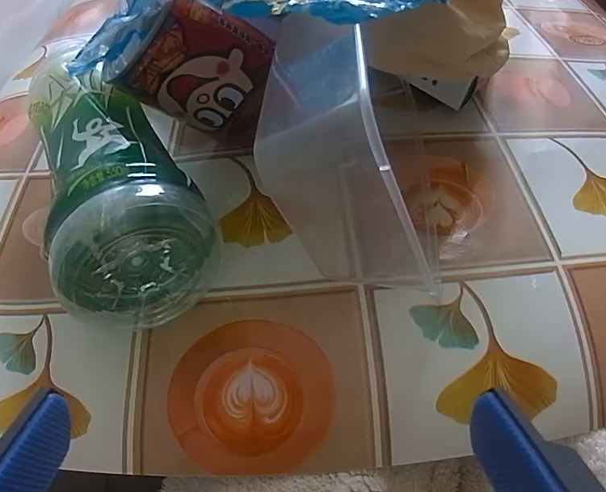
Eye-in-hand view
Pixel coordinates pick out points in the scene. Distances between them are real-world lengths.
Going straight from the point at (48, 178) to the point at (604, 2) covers one hundred twenty-three centimetres.
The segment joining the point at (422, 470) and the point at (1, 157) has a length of thirty-two centimetres.
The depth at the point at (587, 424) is eighteen centimetres.
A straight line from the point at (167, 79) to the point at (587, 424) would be twenty-four centimetres long.
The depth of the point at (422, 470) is nineteen centimetres.
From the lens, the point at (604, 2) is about ninety-three centimetres away.
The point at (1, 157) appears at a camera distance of twenty-nine centimetres.
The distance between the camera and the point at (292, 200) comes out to eighteen centimetres.
